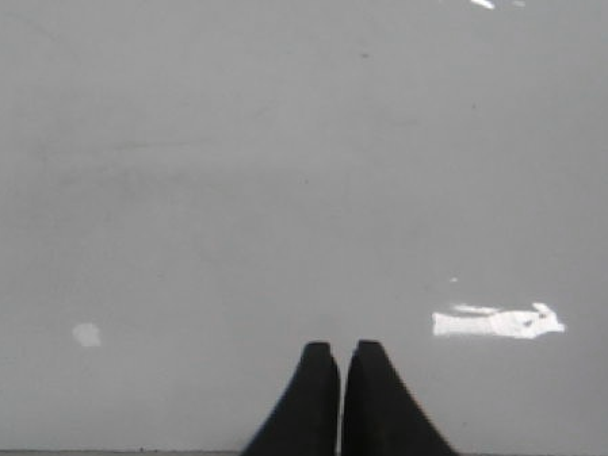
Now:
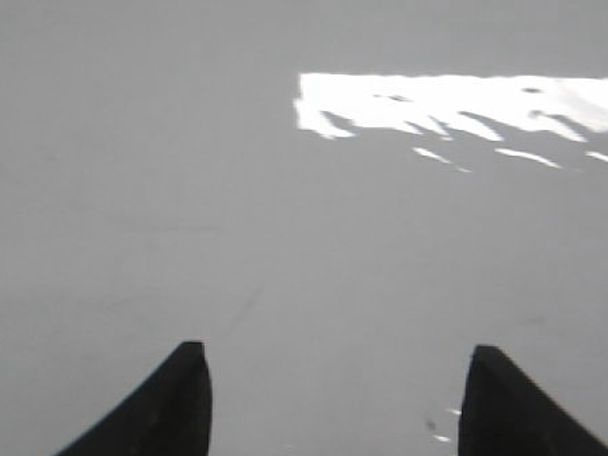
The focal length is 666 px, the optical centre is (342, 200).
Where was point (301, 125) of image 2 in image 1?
out of view
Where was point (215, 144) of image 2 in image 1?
out of view
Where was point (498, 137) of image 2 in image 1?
out of view
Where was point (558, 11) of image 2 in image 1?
out of view
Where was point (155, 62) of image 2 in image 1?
out of view
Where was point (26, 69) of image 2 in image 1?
out of view
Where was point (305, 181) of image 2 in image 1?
out of view
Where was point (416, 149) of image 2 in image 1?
out of view
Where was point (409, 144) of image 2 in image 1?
out of view
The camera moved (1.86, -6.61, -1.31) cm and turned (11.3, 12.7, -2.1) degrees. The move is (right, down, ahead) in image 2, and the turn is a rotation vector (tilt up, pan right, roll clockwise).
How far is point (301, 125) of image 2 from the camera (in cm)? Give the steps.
In image 1: out of view, so can't triangulate
Depth by eye ≈ 21.0 cm
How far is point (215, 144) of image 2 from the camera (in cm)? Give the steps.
In image 1: out of view, so can't triangulate
Depth by eye ≈ 20.6 cm
